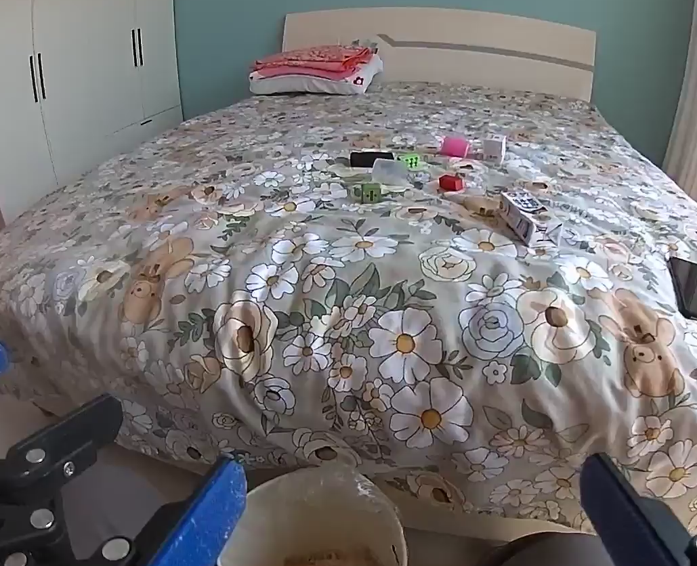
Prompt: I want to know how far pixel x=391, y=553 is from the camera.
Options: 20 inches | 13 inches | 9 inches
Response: 20 inches

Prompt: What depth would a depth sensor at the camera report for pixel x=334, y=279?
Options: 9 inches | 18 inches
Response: 18 inches

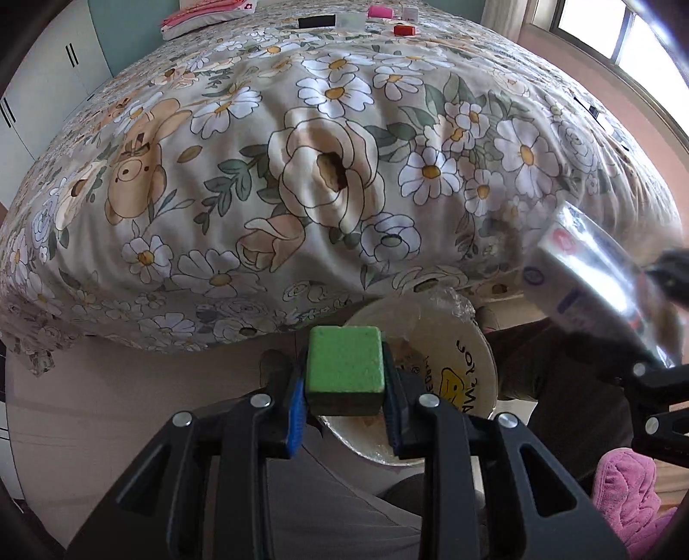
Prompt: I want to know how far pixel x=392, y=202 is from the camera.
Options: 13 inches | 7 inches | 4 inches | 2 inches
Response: 7 inches

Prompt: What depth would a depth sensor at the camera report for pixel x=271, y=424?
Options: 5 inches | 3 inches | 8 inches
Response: 3 inches

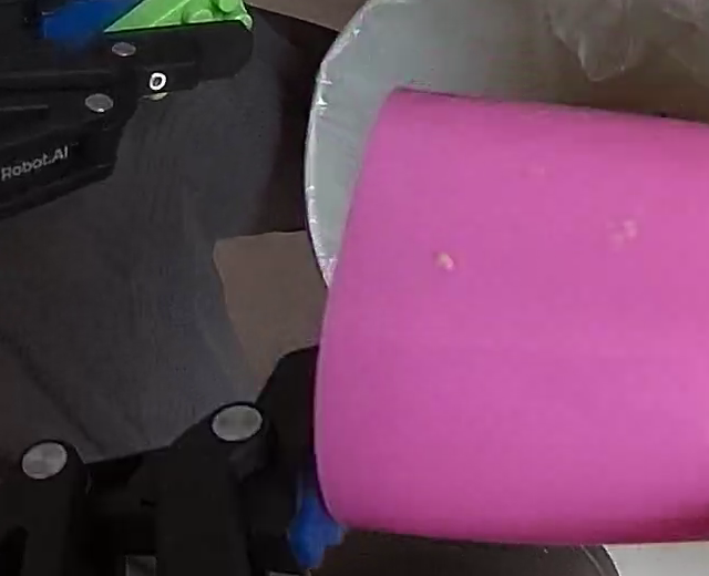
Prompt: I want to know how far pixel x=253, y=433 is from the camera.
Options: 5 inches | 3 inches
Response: 3 inches

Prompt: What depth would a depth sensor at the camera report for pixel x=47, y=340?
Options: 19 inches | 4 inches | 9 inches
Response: 9 inches

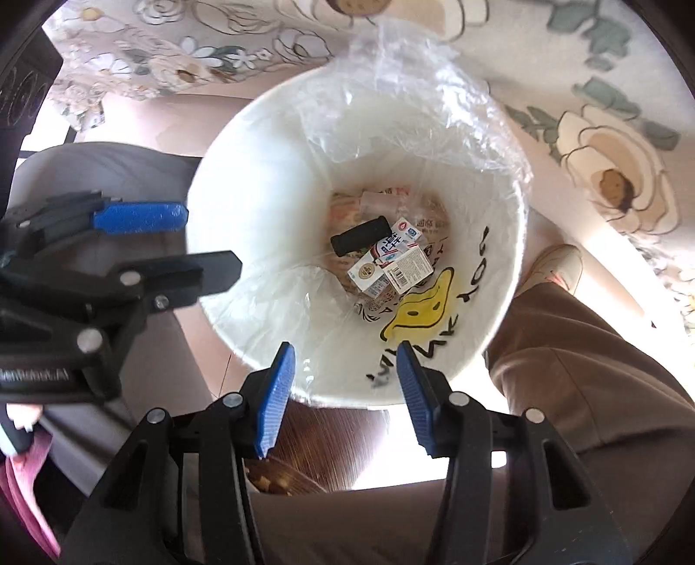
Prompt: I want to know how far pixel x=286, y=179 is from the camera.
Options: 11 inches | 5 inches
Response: 11 inches

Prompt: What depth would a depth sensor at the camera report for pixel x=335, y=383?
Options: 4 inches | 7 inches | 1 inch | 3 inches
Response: 7 inches

